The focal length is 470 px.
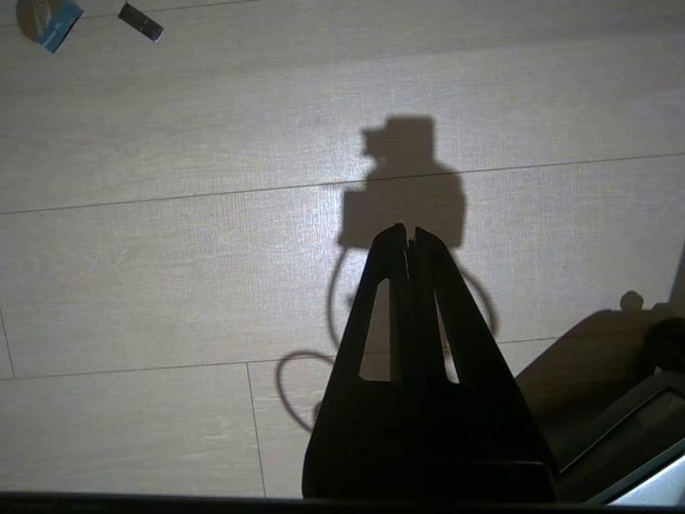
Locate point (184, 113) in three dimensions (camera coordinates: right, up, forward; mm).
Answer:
(-174, 159, 526)

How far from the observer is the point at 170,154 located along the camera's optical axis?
534mm

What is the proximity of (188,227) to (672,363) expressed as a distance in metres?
0.549

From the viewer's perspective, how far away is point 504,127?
503 millimetres

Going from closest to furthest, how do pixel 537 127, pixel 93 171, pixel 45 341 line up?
pixel 537 127, pixel 93 171, pixel 45 341

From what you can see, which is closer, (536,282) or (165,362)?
(536,282)

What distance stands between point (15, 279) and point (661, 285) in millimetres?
763

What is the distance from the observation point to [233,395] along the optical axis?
0.573m

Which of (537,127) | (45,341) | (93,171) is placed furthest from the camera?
(45,341)

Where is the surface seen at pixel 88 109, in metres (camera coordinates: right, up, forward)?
(-0.283, 0.164, 0.534)

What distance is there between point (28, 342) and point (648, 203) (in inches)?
29.61

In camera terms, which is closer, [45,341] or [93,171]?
[93,171]

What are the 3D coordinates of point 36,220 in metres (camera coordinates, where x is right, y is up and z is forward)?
(-0.357, 0.042, 0.560)

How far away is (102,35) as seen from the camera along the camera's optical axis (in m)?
0.520

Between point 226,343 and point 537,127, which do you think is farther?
point 226,343

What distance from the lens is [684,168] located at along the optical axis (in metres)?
0.495

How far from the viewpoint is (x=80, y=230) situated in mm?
557

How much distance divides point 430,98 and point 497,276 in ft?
0.702

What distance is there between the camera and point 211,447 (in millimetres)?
586

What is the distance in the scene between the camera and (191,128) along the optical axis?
52.8 cm

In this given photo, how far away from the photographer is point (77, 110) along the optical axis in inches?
21.06

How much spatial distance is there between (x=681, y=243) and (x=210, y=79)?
56.1cm

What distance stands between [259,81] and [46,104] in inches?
9.56
